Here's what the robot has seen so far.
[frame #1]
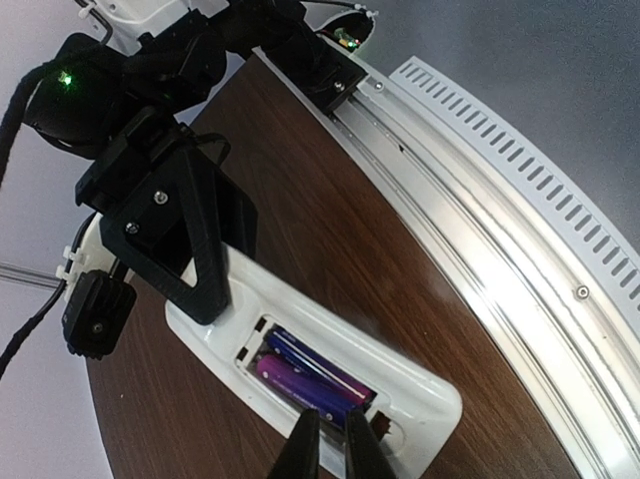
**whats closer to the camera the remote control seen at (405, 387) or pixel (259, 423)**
remote control seen at (405, 387)

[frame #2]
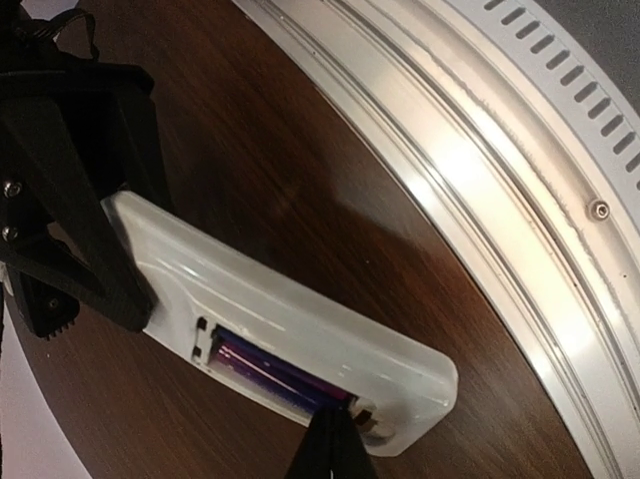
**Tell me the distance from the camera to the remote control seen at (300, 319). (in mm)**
84

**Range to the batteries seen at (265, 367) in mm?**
93

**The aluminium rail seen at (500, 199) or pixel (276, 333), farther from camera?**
aluminium rail seen at (500, 199)

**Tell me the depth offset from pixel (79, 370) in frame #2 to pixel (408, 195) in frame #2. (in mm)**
-168

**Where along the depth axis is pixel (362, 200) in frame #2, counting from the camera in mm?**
177

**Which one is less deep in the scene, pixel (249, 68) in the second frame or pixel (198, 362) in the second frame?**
pixel (198, 362) in the second frame

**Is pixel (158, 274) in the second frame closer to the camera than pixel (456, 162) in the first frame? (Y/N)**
Y

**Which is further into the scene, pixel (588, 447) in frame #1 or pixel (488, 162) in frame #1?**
pixel (488, 162) in frame #1

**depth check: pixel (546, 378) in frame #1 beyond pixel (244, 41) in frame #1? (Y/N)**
N

